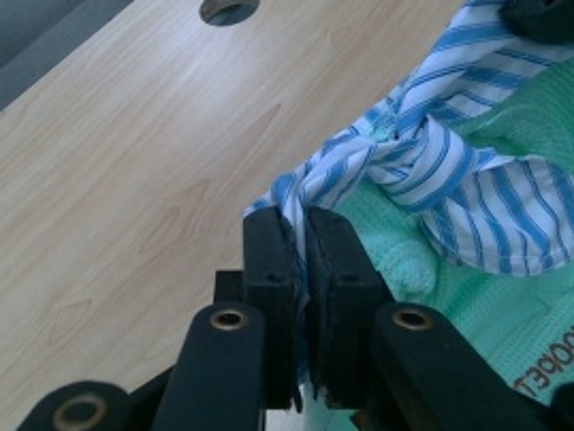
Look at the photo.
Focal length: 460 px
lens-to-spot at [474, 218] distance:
118 millimetres
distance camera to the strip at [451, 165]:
104 millimetres
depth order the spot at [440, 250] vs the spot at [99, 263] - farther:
the spot at [99, 263]
